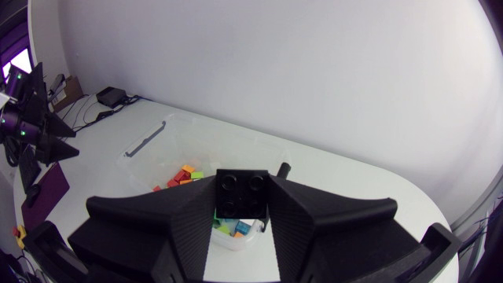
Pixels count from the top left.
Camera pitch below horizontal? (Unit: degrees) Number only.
42
